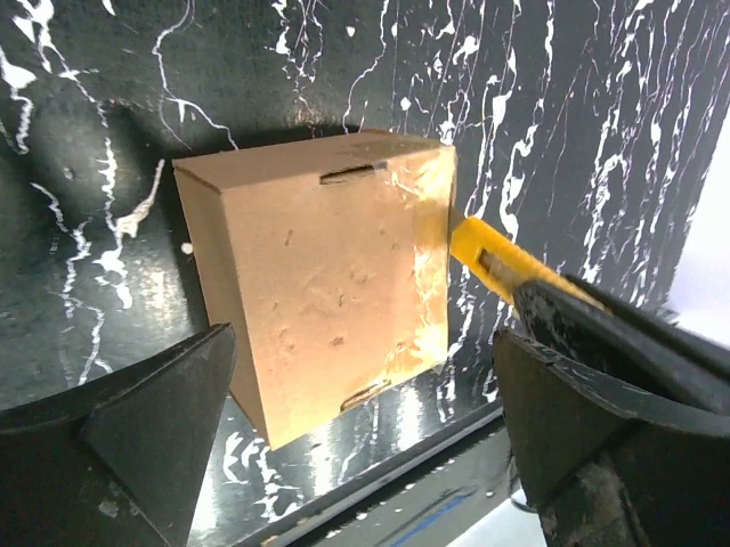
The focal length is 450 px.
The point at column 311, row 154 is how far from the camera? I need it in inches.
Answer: 7.2 inches
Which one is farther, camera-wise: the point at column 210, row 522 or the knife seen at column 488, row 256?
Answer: The point at column 210, row 522
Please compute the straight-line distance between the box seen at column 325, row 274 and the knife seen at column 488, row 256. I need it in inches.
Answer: 2.7 inches
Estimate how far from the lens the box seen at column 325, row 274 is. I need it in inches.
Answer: 6.8 inches
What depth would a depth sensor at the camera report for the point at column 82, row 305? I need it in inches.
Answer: 7.1 inches
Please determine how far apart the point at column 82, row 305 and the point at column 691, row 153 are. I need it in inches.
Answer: 23.7 inches
